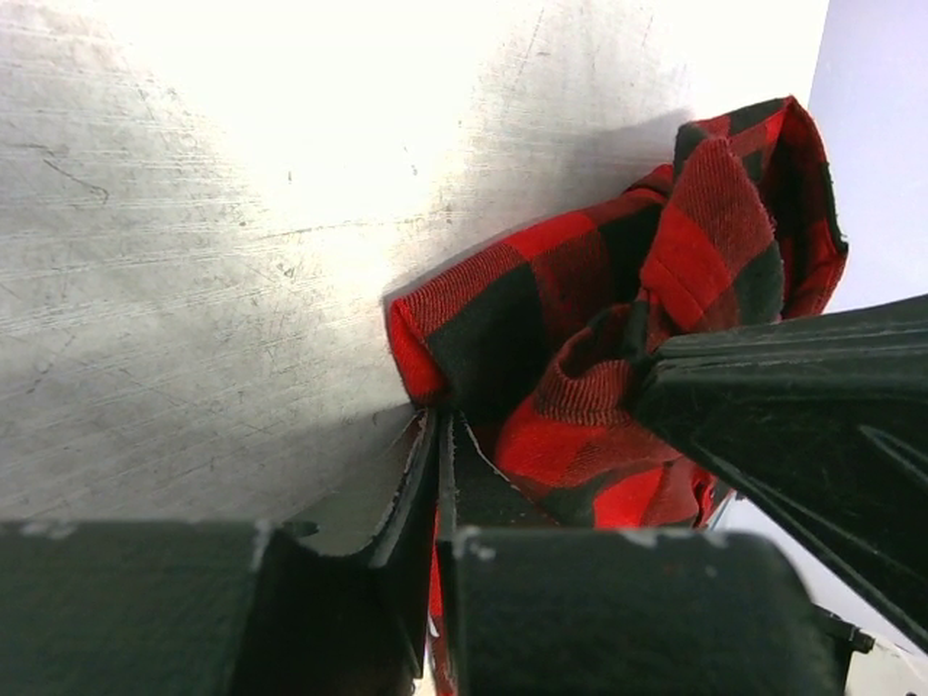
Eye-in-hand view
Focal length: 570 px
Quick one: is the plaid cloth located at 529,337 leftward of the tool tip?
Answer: No.
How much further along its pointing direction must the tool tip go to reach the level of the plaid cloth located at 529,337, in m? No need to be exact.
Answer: 0.02 m ahead.
